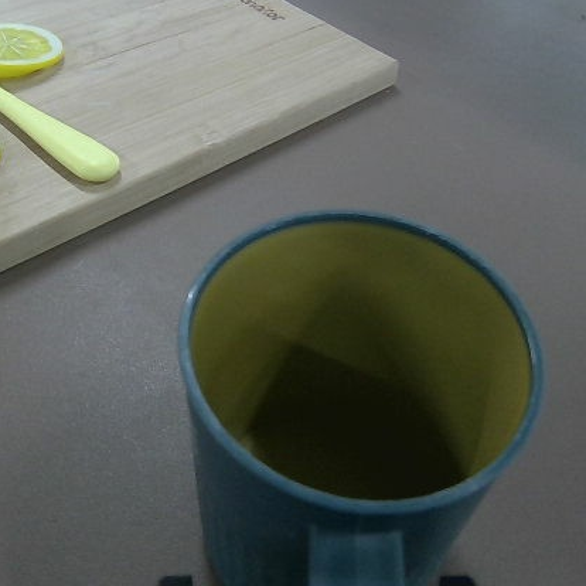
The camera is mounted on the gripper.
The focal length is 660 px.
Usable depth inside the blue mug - 9.2 centimeters
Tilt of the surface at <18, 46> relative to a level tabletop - 9°
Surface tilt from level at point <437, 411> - 89°
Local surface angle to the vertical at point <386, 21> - 90°
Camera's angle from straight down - 42°
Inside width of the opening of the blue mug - 7.8 centimeters
